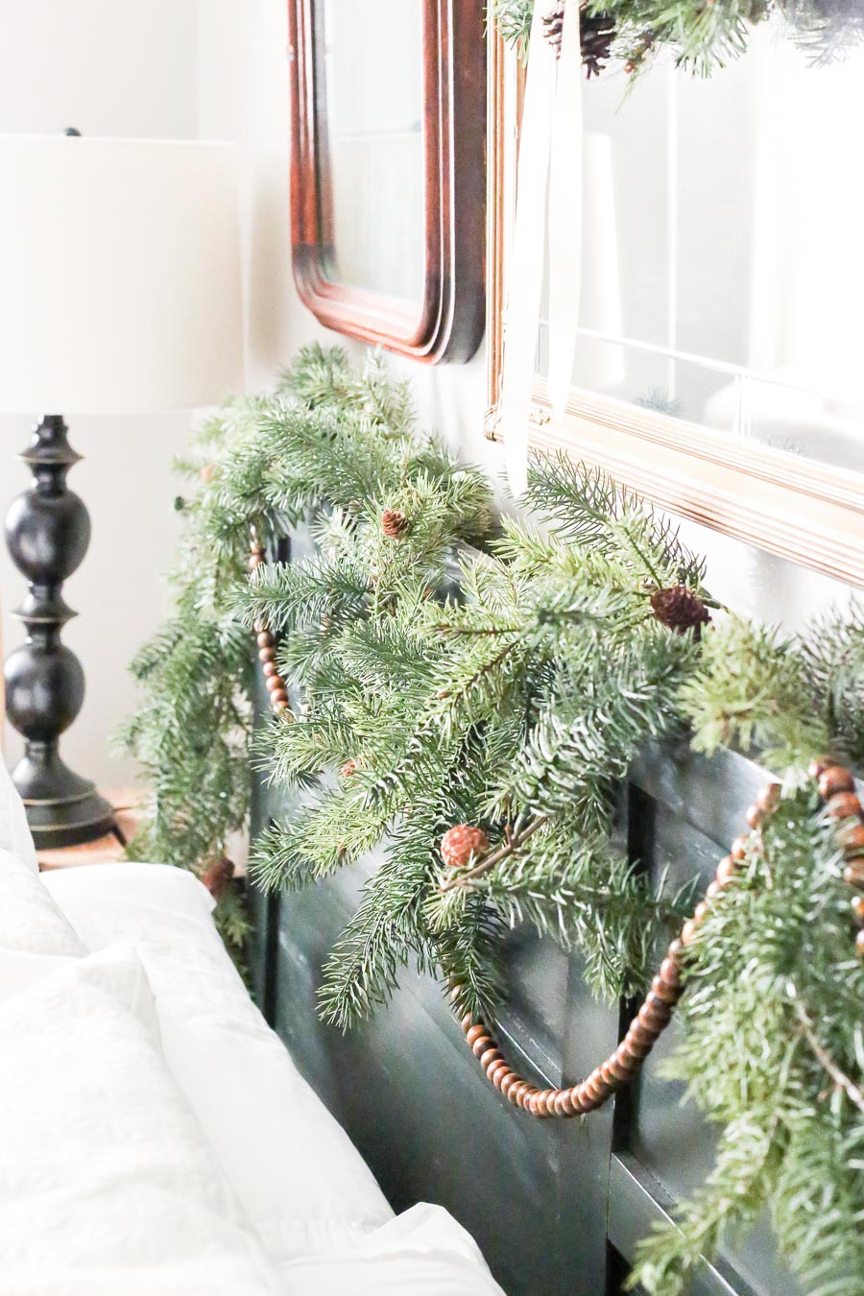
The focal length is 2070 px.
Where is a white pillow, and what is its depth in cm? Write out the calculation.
Pixel: (229, 1059)
Endpoints: (101, 865), (342, 1241)
Size in the image = sqrt((342 - 101)^2 + (1241 - 865)^2) = 447 px
Real size: about 45.0 cm
Distance from the camera = focal length * real size / size in the image = 2070 * 45.0 / 447 = 208.4 cm
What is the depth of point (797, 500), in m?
1.75
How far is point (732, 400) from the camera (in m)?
1.83
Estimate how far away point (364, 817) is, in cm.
192.9
